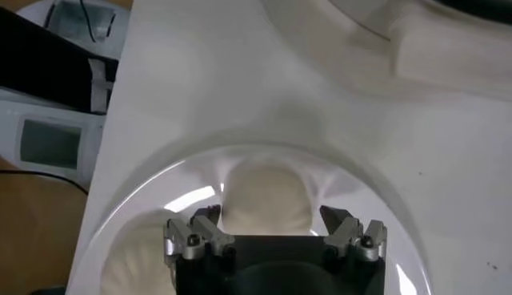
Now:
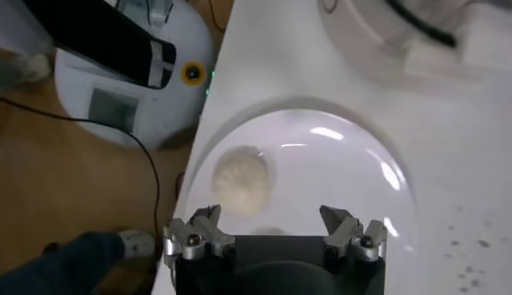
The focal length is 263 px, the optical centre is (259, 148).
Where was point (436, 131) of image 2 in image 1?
[445, 155]
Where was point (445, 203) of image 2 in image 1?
[471, 262]
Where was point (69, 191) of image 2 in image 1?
[14, 240]
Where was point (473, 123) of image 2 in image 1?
[496, 140]
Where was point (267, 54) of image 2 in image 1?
[189, 64]
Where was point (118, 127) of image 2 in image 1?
[60, 164]
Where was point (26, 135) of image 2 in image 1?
out of view
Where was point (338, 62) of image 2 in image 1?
[294, 67]
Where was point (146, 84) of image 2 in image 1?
[89, 110]
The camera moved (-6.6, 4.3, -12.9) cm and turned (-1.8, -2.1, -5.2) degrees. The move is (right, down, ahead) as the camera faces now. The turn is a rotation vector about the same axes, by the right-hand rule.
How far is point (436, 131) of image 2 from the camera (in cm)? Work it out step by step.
Match in image 1: (445, 155)
Lens distortion: small
Corrected for the turn = (445, 155) rotated by (1.8, 2.1, 5.2) degrees = (458, 165)
Disparity in y = 165 − 131 = 34 px
Pixels from centre = 165 − 148 = 17 px
Depth = (focal length × move down − pixels from centre × move ahead) ÷ disparity = (263 × 4.3 − 17 × (-12.9)) ÷ 34 = (1130.9 − (-219.3)) ÷ 34 = 1350.2 ÷ 34 = 39.7 cm
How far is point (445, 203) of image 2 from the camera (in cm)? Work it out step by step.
Match in image 1: (471, 262)
Lens distortion: small
Corrected for the turn = (471, 262) rotated by (1.8, 2.1, 5.2) degrees = (473, 275)
Disparity in y = 275 − 203 = 72 px
Pixels from centre = 275 − 148 = 127 px
Depth = (focal length × move down − pixels from centre × move ahead) ÷ disparity = (263 × 4.3 − 127 × (-12.9)) ÷ 72 = (1130.9 − (-1638.3)) ÷ 72 = 2769.2 ÷ 72 = 38.5 cm
